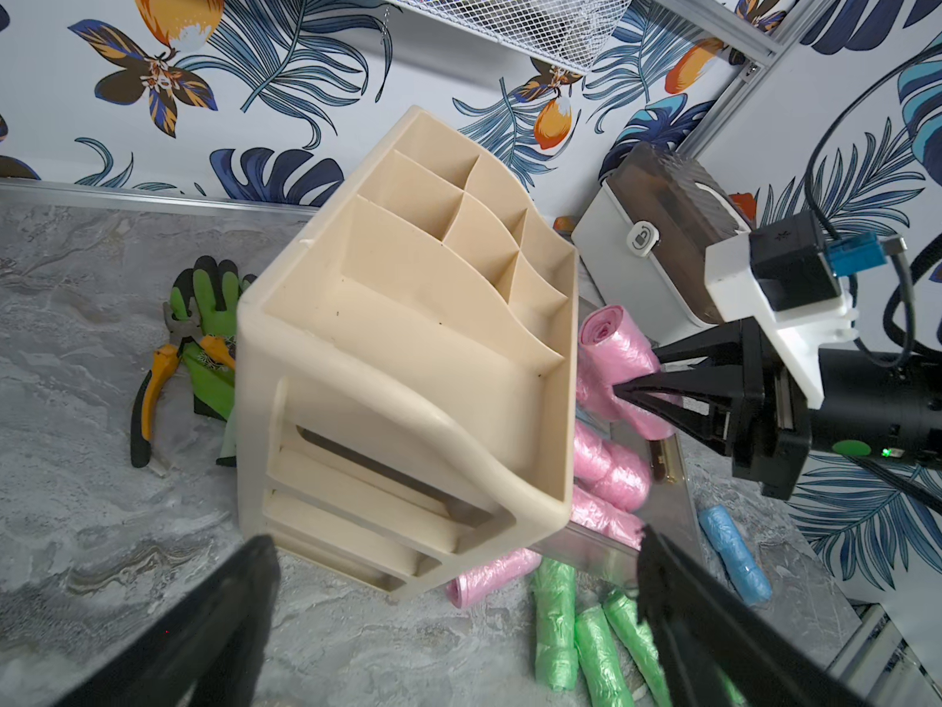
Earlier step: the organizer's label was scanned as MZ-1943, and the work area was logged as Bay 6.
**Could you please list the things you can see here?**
I can see a cream organizer with compartments, pink, green and blue plastic rolls, a green and black glove, pliers, a storage box with a brown see-through lid, and a black robot gripper.

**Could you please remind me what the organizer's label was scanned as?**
The organizer's label was scanned as MZ-1943.

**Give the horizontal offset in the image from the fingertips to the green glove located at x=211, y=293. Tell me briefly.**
Around 26.8 centimeters to the left.

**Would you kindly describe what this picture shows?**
A black robotic gripper holds a shiny pink roll beside a cream organizer on a grey marble-patterned surface, with leafy, fruit-patterned walls behind.

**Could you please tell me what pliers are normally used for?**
Gripping, bending or cutting things.

